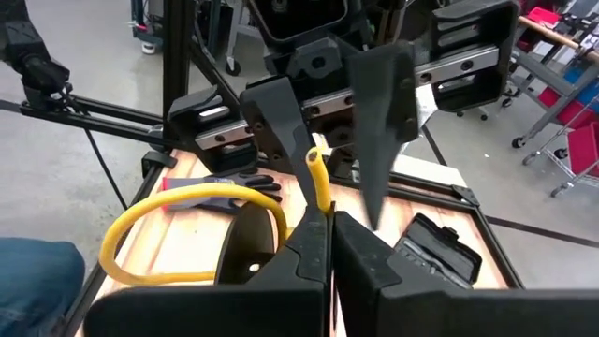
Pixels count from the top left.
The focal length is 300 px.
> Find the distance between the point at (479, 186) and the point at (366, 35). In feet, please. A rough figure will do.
My estimate is 9 ft.
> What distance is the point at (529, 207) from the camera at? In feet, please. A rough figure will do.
Roughly 8 ft.
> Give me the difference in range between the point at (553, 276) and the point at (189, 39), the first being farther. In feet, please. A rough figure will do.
5 ft more distance.
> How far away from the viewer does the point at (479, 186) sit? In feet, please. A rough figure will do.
Approximately 8 ft.
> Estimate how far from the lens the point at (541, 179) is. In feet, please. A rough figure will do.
About 9 ft from the camera.
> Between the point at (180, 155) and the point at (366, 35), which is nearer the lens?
It's the point at (366, 35).
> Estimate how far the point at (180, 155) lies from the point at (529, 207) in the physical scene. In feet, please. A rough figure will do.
9 ft
